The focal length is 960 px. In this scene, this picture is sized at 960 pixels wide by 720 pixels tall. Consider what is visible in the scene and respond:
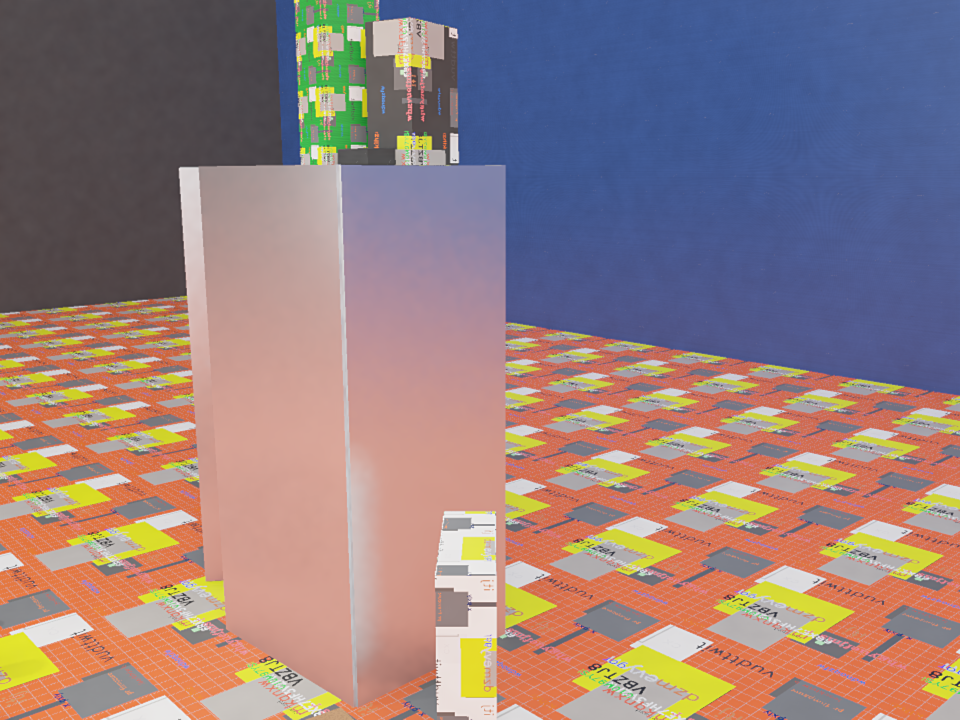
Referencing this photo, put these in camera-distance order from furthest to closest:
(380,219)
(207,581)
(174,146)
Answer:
(174,146)
(207,581)
(380,219)

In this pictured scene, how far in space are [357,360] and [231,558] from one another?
0.378 metres

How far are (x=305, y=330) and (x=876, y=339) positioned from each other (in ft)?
6.825

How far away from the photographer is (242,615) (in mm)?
1208

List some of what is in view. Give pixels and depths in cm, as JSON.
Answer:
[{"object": "block", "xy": [367, 156], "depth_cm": 101.2}]

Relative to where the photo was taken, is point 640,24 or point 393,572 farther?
point 640,24

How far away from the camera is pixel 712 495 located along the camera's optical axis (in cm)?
174.7

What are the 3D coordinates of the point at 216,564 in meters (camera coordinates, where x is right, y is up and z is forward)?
(-0.381, -0.295, 1.380)

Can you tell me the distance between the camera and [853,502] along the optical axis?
1707 millimetres

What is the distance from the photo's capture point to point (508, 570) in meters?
1.423

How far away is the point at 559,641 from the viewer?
3.962ft

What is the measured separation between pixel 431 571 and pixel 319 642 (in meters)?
0.150

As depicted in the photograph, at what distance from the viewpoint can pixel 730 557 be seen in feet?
4.813

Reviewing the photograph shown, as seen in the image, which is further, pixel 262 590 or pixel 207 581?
pixel 207 581

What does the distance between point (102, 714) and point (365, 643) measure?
0.978ft

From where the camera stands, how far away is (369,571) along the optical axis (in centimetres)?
104.5

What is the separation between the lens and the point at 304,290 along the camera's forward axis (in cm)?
101.4

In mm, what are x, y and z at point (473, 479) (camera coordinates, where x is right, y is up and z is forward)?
(-8, -143, 1146)
